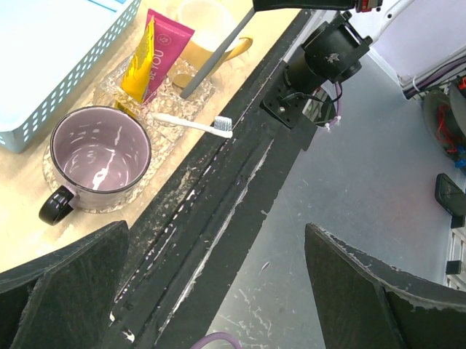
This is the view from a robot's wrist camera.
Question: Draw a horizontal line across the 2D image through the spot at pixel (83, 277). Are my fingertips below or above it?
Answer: above

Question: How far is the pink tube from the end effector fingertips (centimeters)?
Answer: 23.1

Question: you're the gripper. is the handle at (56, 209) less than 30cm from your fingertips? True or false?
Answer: true

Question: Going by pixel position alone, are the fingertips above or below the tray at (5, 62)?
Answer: below

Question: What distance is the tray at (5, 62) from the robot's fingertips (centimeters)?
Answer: 36.6

